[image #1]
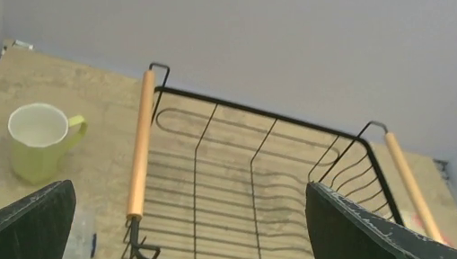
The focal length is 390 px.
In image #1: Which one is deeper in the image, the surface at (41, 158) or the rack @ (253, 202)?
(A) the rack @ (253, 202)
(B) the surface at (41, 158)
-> A
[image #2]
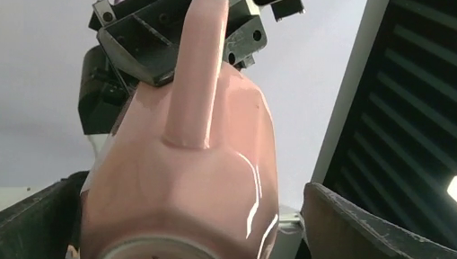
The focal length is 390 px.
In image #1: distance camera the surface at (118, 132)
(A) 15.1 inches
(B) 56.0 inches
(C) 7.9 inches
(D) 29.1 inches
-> D
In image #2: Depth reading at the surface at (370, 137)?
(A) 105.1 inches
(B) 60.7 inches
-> A
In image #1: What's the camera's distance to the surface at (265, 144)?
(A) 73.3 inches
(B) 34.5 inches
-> B
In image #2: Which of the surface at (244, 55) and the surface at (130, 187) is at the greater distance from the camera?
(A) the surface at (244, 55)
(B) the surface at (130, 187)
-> A
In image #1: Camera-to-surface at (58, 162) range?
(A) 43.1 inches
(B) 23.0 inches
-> B
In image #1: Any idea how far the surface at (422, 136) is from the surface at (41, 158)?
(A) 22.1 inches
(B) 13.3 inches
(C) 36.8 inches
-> C
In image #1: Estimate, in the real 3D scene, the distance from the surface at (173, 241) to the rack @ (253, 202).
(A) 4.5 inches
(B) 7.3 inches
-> B
